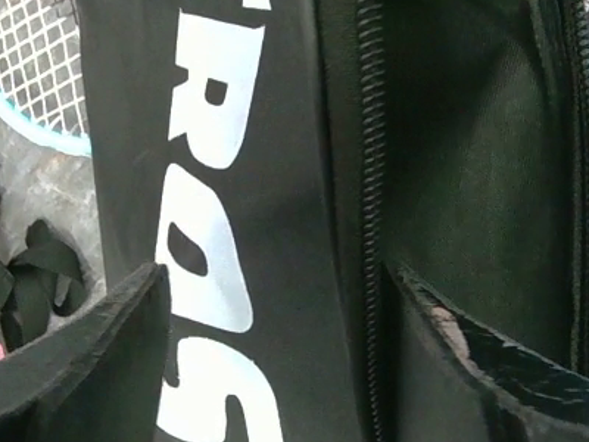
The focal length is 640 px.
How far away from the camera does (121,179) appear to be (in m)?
0.225

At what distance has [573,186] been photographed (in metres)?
0.164

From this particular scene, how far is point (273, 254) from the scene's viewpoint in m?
0.157

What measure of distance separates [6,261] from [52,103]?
0.278ft

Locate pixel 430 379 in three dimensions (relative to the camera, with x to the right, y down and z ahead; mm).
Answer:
(20, 23, 94)

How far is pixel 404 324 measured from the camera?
0.114 metres

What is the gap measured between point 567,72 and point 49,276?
226 mm

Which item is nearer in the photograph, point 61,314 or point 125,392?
point 125,392

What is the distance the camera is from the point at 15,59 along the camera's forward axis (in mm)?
281

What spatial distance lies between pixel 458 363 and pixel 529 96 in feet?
0.301

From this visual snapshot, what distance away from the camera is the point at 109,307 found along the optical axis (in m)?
0.112

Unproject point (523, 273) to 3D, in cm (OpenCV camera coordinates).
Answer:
(5.9, 1.3, 16.5)

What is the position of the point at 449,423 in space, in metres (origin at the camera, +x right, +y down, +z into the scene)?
(0.020, 0.026, 0.083)

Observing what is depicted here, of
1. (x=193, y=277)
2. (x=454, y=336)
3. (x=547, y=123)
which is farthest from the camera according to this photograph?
(x=193, y=277)

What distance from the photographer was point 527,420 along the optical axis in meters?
0.063

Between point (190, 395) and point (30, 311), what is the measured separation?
0.128 meters

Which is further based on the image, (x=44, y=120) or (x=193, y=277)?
(x=44, y=120)

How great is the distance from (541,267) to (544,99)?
43 mm

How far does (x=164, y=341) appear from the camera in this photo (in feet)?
0.434

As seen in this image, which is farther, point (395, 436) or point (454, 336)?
point (395, 436)

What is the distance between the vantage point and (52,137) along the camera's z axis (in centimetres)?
27.1

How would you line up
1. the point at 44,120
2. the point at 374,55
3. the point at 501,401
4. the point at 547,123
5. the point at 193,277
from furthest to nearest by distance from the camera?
the point at 44,120 > the point at 193,277 > the point at 547,123 > the point at 374,55 > the point at 501,401
